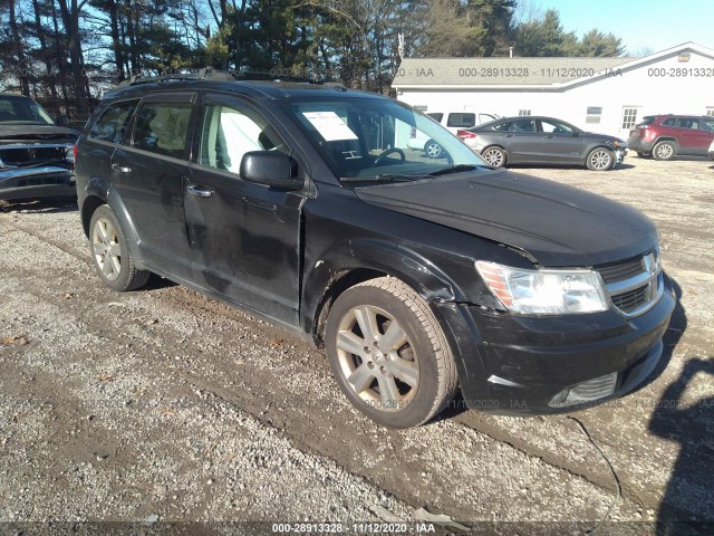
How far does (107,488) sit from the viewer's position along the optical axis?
2.43 metres

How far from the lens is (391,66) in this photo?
4119cm

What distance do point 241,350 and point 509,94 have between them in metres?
28.1

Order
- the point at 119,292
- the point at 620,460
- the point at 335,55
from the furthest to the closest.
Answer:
the point at 335,55, the point at 119,292, the point at 620,460

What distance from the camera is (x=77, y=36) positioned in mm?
29922

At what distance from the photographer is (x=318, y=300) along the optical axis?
118 inches

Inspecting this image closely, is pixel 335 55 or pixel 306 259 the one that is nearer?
pixel 306 259

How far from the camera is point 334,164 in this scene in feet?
10.1

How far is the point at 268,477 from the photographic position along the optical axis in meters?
2.51

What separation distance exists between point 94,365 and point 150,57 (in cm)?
2965

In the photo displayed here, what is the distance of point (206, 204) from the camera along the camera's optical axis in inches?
140

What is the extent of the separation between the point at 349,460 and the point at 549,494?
959 mm

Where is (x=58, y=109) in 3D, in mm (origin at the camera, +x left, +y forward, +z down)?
(14007, 24406, -7409)

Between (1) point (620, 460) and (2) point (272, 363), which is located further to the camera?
(2) point (272, 363)

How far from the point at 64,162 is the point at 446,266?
7.91m

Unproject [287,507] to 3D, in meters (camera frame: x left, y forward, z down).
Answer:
(0.31, 2.33, 1.07)

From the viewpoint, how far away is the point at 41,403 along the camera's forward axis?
309cm

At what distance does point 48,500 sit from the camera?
2346mm

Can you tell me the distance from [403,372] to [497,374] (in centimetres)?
51

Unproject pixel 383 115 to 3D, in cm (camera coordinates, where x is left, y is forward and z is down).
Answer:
(-19, 381, -112)

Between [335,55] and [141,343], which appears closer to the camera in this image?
[141,343]

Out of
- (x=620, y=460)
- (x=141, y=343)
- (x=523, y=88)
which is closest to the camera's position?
(x=620, y=460)

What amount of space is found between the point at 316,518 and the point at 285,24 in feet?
109
